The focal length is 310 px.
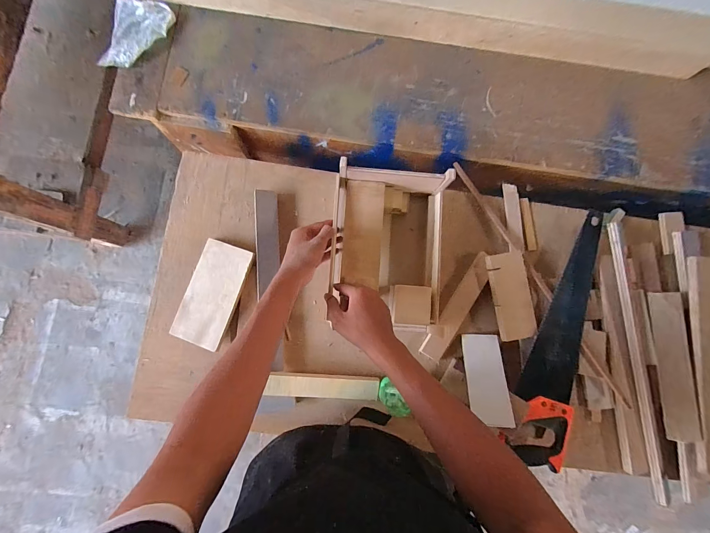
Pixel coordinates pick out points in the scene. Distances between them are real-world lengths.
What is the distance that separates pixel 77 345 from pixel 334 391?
131.1 cm

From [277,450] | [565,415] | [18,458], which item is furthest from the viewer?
[18,458]

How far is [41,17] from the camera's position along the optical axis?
4.491 feet

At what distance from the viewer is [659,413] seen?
0.606m

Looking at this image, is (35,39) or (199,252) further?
(35,39)

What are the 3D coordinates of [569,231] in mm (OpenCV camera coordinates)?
(445, -72, 643)

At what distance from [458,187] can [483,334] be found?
309mm

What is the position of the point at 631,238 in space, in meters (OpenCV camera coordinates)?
(0.576, -0.059, 0.644)

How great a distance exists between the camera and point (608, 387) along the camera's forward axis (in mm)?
608

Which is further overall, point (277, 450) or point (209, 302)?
point (209, 302)

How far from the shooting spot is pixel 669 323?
1.982ft

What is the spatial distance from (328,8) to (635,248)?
31.63 inches

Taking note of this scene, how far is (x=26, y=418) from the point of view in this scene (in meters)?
1.258

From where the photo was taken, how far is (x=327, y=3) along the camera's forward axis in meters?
0.630

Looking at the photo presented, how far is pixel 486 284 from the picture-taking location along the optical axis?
0.619 meters

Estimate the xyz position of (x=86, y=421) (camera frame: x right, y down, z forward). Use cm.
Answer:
(-109.8, 63.3, 126.9)

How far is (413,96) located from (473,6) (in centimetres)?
18.7

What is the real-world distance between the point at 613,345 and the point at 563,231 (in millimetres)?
244

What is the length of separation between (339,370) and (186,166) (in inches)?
20.15

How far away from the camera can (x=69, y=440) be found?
126.8 cm

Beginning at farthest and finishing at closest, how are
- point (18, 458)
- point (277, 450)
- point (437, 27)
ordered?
point (18, 458)
point (437, 27)
point (277, 450)

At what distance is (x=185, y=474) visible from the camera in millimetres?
295

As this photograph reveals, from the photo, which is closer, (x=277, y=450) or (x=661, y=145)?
(x=277, y=450)
